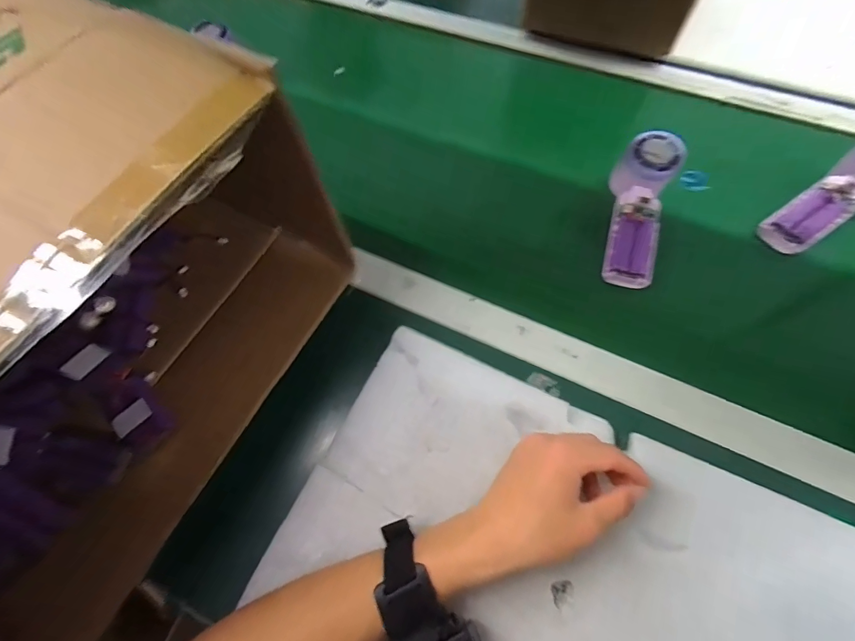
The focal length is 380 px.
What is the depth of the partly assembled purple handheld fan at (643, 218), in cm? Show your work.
Endpoints: (658, 130), (615, 286)
Physical span ≈ 17.2 cm
Span in the image = √((658 - 615)² + (286 - 130)²) = 162 px
Distance = focal length · physical span / span in the image = 380 · 17.2 / 162 = 40.3 cm
